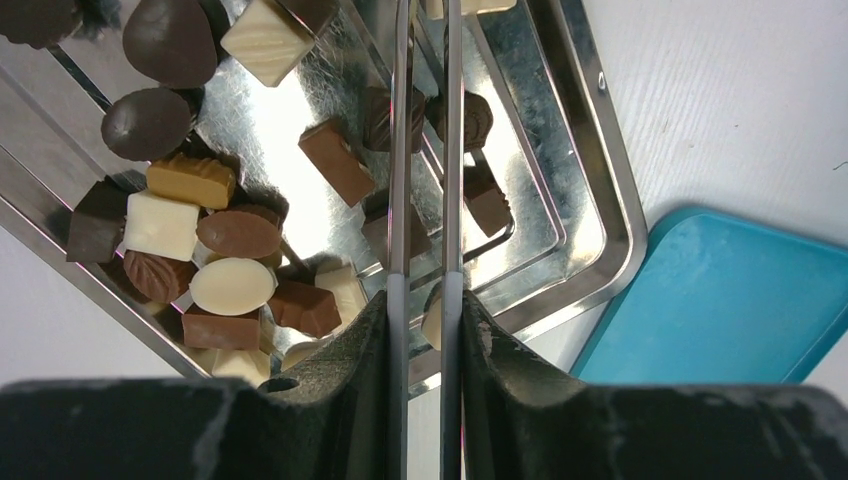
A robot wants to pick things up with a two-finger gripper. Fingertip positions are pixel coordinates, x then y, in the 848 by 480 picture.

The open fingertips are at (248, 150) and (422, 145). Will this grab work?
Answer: No

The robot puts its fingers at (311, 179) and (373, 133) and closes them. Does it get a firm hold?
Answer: Yes

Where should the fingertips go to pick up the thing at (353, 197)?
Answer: [[303, 178], [378, 132]]

